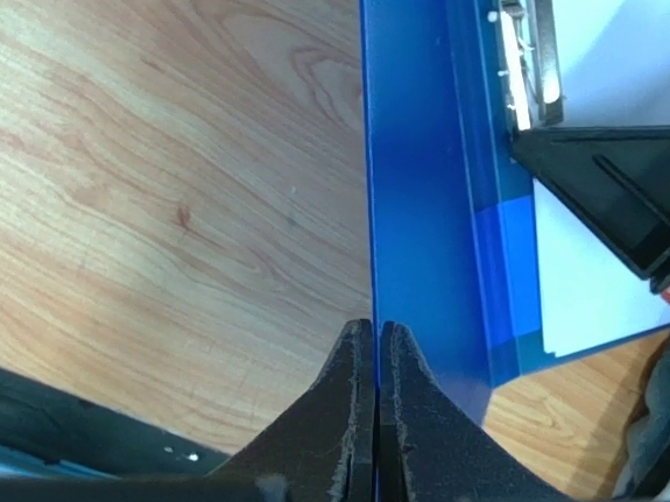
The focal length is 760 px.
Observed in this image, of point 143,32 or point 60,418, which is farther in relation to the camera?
point 60,418

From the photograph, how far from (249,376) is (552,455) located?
0.176 meters

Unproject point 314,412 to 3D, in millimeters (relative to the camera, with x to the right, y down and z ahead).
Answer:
(-2, 20, 96)

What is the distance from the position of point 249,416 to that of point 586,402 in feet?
0.595

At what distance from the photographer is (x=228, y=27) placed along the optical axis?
0.296 meters

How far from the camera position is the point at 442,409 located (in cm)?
9.7

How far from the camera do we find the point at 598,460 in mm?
413

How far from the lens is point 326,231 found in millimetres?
331

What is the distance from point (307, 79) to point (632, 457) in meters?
0.272

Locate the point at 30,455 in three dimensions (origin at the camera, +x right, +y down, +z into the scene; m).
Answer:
(-0.132, 0.089, 0.337)

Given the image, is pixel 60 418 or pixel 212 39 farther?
pixel 60 418

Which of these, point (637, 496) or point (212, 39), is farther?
point (637, 496)

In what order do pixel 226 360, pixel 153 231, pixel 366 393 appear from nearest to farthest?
1. pixel 366 393
2. pixel 153 231
3. pixel 226 360

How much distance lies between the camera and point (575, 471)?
1.343 ft

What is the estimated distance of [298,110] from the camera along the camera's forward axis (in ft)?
1.027

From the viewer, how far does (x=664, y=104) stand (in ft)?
1.174

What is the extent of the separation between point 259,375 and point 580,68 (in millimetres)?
203

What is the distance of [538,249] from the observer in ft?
1.150

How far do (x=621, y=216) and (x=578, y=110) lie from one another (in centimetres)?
6.2

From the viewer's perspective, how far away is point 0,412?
32.5 cm

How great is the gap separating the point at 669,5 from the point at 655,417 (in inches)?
8.20

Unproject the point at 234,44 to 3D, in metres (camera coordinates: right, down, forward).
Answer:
(-0.039, -0.081, 0.298)

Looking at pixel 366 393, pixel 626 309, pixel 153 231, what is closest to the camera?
pixel 366 393
